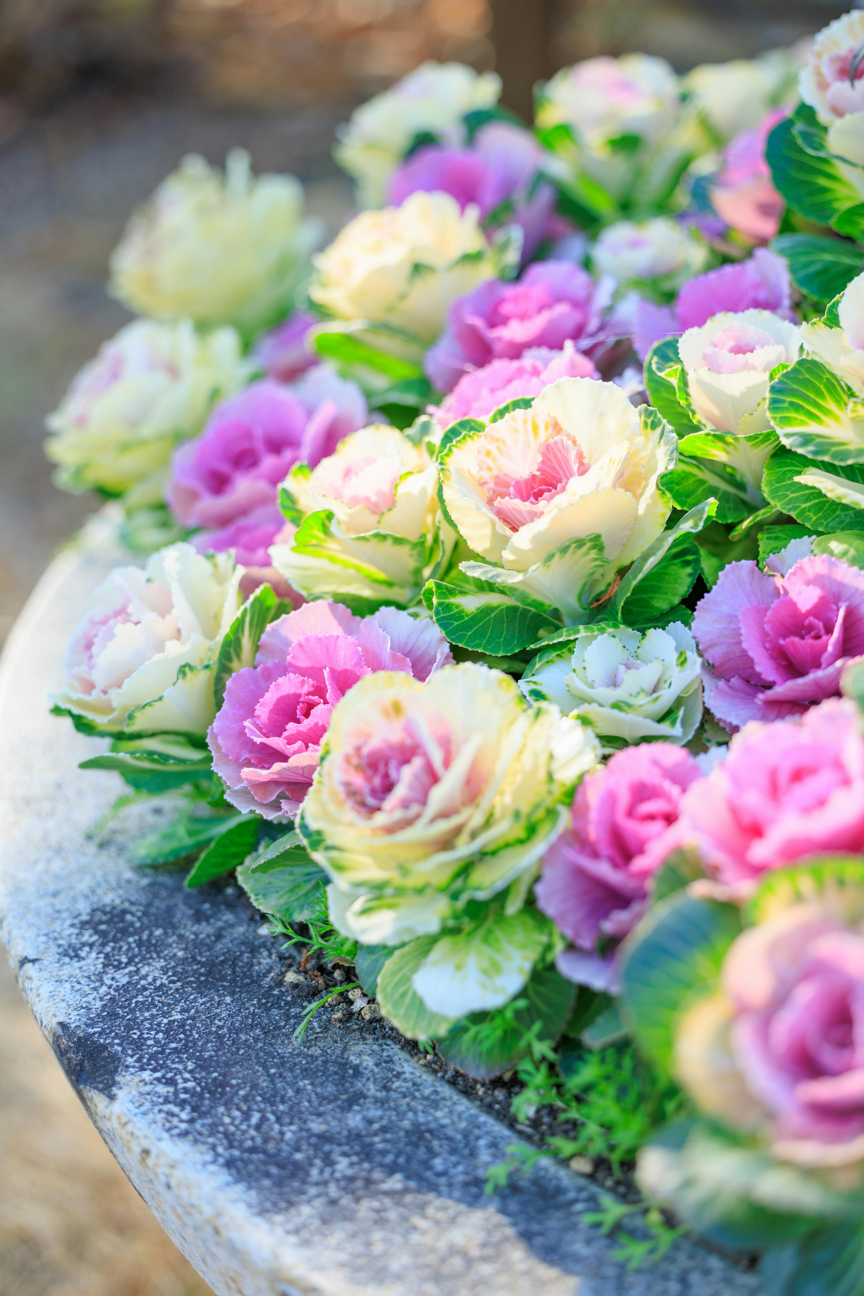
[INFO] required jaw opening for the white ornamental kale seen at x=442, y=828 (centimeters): 10.0
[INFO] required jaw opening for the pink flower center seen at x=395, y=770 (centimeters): 4.6
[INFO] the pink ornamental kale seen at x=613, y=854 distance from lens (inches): 24.0
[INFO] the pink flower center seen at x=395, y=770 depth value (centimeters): 61.5
